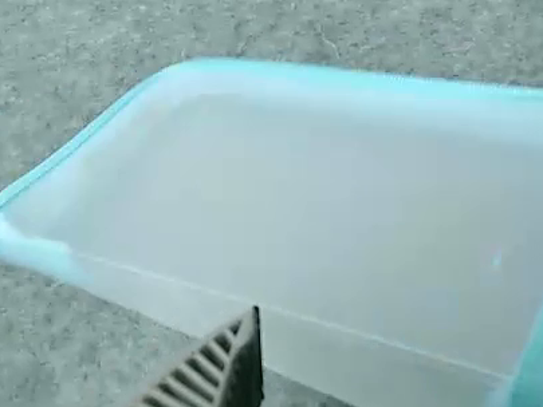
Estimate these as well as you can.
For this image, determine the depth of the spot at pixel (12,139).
27.5 centimeters.
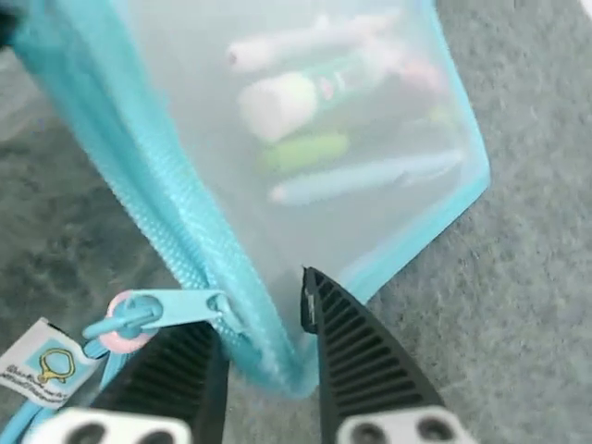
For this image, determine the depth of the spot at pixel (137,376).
8.5 centimeters.
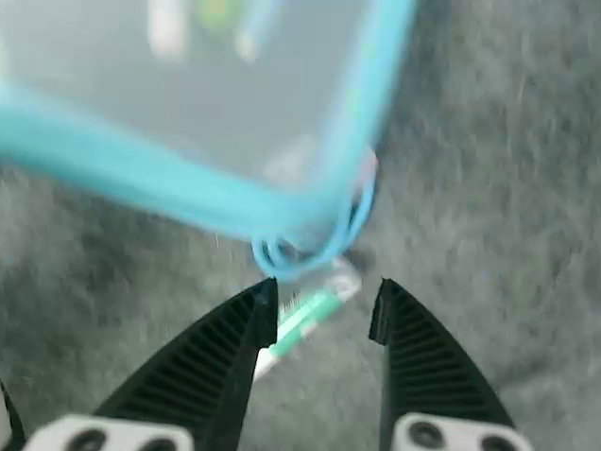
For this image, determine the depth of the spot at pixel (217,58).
19.6 centimeters.
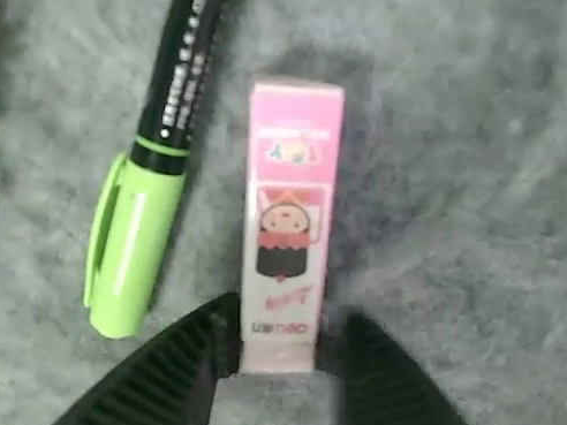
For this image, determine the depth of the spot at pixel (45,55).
10.7 centimeters.
